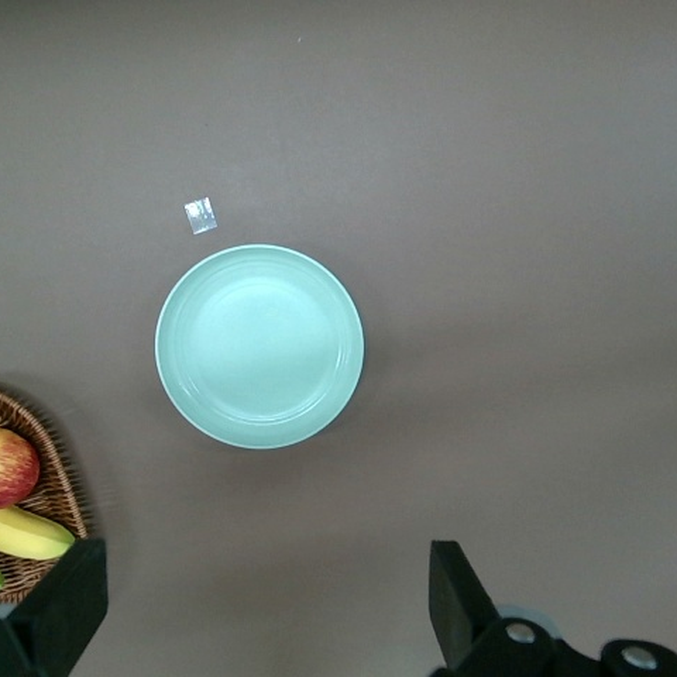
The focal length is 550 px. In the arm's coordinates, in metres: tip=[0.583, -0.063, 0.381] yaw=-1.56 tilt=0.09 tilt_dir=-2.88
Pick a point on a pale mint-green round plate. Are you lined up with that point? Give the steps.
Pale mint-green round plate: at (258, 330)
Where the gripper would land: (285, 338)
Offset right in the image ≈ -0.026 m
Offset up in the image ≈ 0.008 m
Image right, in the arm's axes = (cos(yaw), sin(yaw)) = (cos(-1.56), sin(-1.56)) = (0.011, -1.000)
Image up, in the arm's axes = (-sin(yaw), cos(yaw)) = (1.000, 0.011)
Move = offset right * image right + offset up * image up = -0.026 * (0.011, -1.000) + 0.008 * (1.000, 0.011) = (0.008, 0.026) m
Goal = tip + move = (0.583, -0.063) + (0.008, 0.026) = (0.591, -0.037) m
Length of the move = sqrt(0.008^2 + 0.026^2) = 0.027 m
Lined up (within 0.02 m)? 0.027 >= 0.02, so no
